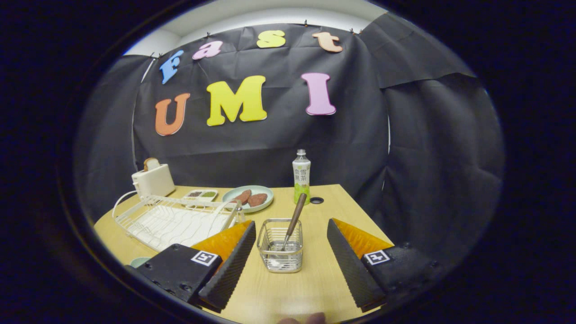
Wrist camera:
Prompt: Checking: how far is the surface at (x=234, y=110) from my camera right now? (in cm)
Response: Roughly 70.4 cm.

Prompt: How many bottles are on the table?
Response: There is one bottle on the table.

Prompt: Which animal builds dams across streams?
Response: The beaver.

Prompt: How far away does the spot at (x=294, y=219) sit from the point where this was shot? (in cm)
Response: Roughly 24.4 cm.

Prompt: Given the small divided dish at (x=200, y=195) and the green-labelled bottle at (x=301, y=176), return the one farther from the camera.
Response: The small divided dish.

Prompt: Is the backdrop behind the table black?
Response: Yes, it's black.

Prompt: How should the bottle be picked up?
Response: Grip it gently around its middle and keep it upright.

